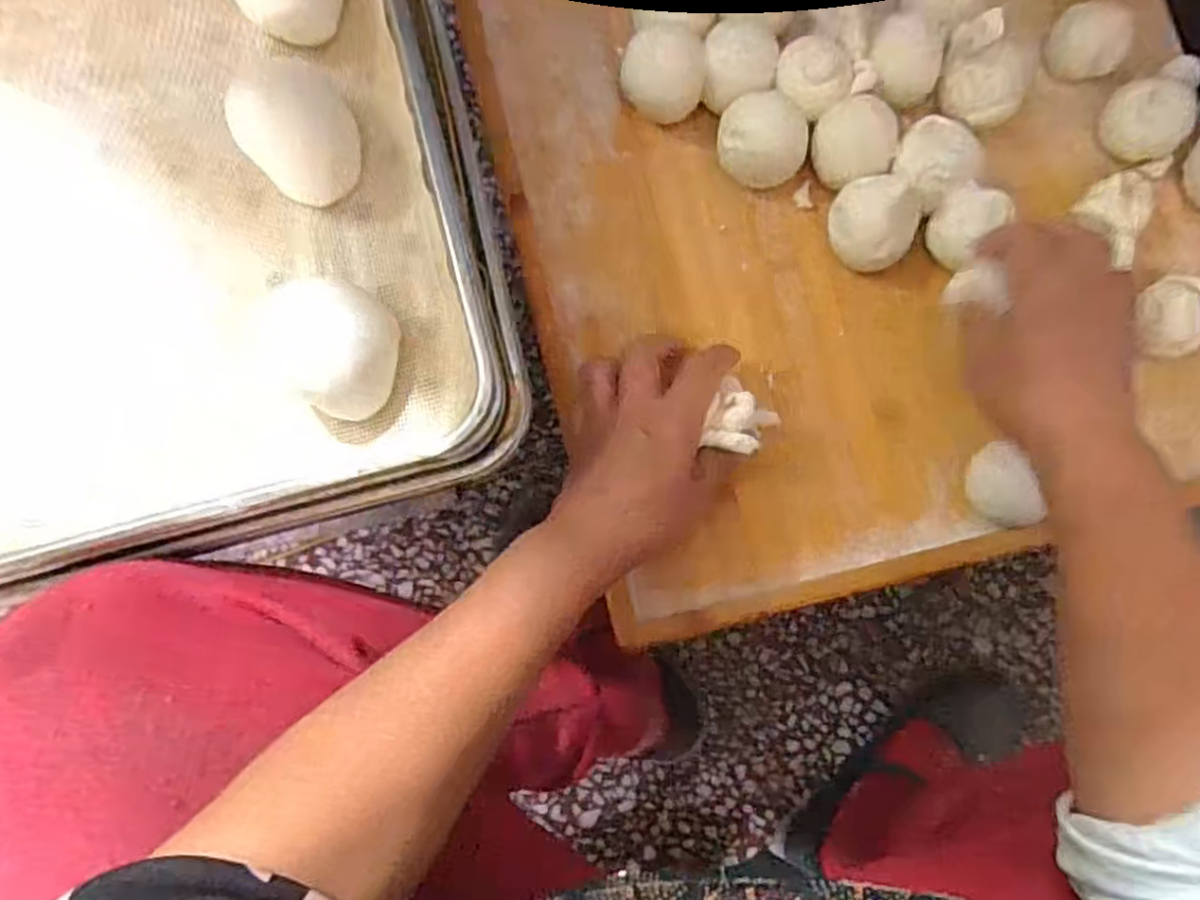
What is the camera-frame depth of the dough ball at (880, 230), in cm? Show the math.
Edges: (875, 175), (875, 273)
True span across the line of sight ≈ 5.7 cm
Span in the image = 273 − 175 = 98 px
Focal length ≈ 750 px
Depth = focal length × true span / span in the image = 750 × 5.7 / 98 = 43.6 cm
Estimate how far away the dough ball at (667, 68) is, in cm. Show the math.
Edges: (662, 23), (662, 125)
True span across the line of sight ≈ 6.0 cm
Span in the image = 125 − 23 = 102 px
Depth = focal length × true span / span in the image = 750 × 6.0 / 102 = 44.1 cm
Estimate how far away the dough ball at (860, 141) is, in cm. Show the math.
Edges: (855, 94), (855, 180)
True span across the line of sight ≈ 5.1 cm
Span in the image = 180 − 94 = 86 px
Depth = focal length × true span / span in the image = 750 × 5.1 / 86 = 44.5 cm
